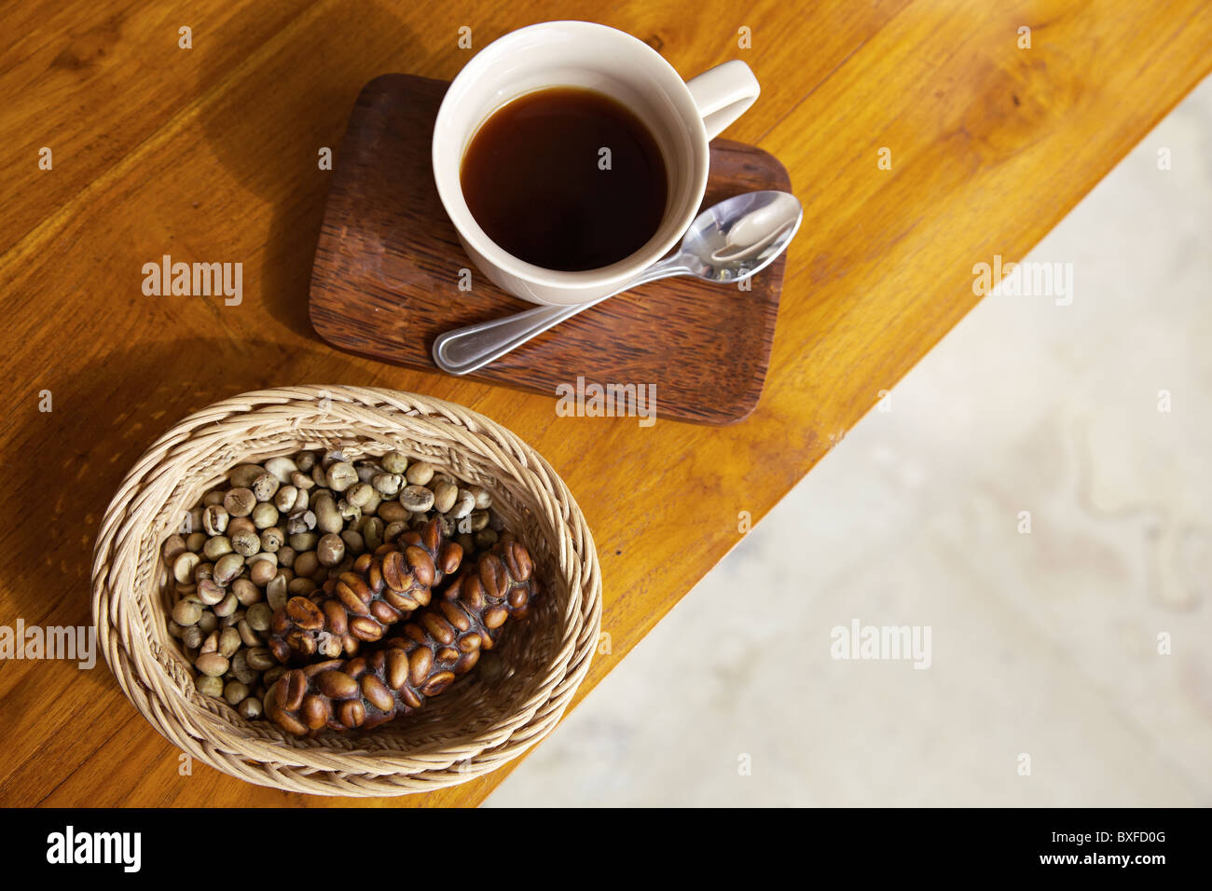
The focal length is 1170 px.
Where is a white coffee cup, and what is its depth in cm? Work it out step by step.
Pixel: (610, 77)
Opposite edges: (437, 194), (750, 71)
Size in pixels = √((750 - 437)² + (194 - 71)²) = 336 px
Real size ≈ 10.9 cm
Depth = focal length × real size / size in pixels = 1170 × 10.9 / 336 = 38.0 cm
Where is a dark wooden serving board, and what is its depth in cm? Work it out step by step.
Pixel: (427, 259)
Opposite edges: (325, 212), (768, 358)
Size in pixels = √((768 - 325)² + (358 - 212)²) = 466 px
Real size ≈ 17.0 cm
Depth = focal length × real size / size in pixels = 1170 × 17.0 / 466 = 42.7 cm
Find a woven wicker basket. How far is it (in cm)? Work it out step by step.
Pixel: (452, 714)
Opposite edges: (96, 551), (598, 631)
Size in pixels = √((598 - 96)² + (631 - 551)²) = 508 px
Real size ≈ 17.1 cm
Depth = focal length × real size / size in pixels = 1170 × 17.1 / 508 = 39.4 cm
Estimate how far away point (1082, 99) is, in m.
0.485
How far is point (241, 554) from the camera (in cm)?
41.3
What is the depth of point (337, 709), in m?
0.390
